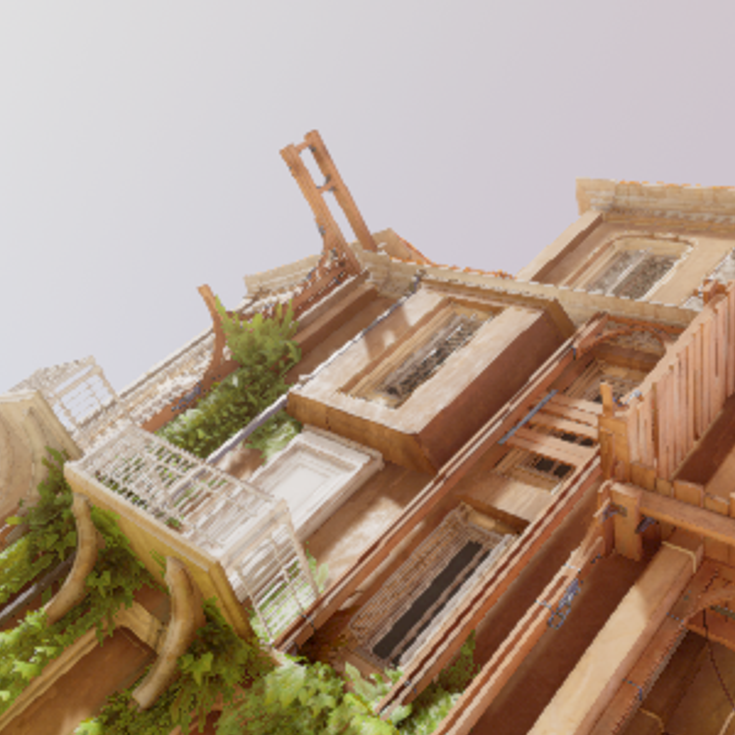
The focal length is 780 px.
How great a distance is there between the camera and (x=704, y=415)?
1144cm

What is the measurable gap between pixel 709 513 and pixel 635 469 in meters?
0.90

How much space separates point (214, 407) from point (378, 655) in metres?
5.88

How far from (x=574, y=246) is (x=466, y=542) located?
756 centimetres

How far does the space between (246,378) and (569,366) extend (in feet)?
19.1

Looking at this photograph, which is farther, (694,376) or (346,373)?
(346,373)

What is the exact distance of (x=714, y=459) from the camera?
1111 cm

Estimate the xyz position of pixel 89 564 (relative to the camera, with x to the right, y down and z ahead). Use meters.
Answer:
(-4.00, 2.83, 10.75)

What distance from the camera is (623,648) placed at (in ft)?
28.6

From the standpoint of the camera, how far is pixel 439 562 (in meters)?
11.0

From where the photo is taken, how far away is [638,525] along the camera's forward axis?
31.7 feet

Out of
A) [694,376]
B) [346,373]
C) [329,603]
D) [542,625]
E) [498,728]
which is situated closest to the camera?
[498,728]

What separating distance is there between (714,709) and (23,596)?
9.38 meters

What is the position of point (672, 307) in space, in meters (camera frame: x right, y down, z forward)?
(4.78, -0.93, 13.19)

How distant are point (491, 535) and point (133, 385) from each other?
36.5 ft

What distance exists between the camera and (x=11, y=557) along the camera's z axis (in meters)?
11.7

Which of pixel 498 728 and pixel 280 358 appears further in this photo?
pixel 280 358

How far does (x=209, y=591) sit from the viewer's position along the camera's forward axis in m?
9.06

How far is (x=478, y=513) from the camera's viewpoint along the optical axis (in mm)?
11436

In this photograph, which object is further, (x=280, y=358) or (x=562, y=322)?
(x=280, y=358)

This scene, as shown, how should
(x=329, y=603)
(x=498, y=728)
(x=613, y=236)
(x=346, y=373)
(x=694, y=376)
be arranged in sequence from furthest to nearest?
(x=613, y=236)
(x=346, y=373)
(x=694, y=376)
(x=329, y=603)
(x=498, y=728)

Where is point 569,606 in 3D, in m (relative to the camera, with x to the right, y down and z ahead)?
(2.30, 2.80, 9.39)

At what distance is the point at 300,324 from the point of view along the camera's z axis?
1617 cm
